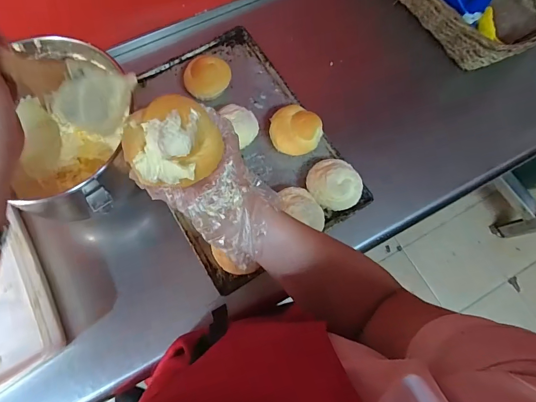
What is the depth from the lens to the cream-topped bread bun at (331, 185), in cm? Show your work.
Edge pixels: (305, 185), (363, 185)
Actual size across the line of sight ≈ 10.2 cm
Apparent size = 363 - 305 = 58 px
Focal length ≈ 350 px
Distance = focal length * actual size / apparent size = 350 * 10.2 / 58 = 61.6 cm
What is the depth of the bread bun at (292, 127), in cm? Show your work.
Edge pixels: (268, 130), (323, 130)
Actual size across the line of sight ≈ 10.2 cm
Apparent size = 323 - 268 = 55 px
Distance = focal length * actual size / apparent size = 350 * 10.2 / 55 = 64.9 cm
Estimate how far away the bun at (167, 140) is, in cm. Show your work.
Edge pixels: (122, 140), (223, 140)
Actual size across the line of sight ≈ 9.8 cm
Apparent size = 223 - 122 = 101 px
Distance = focal length * actual size / apparent size = 350 * 9.8 / 101 = 34.0 cm
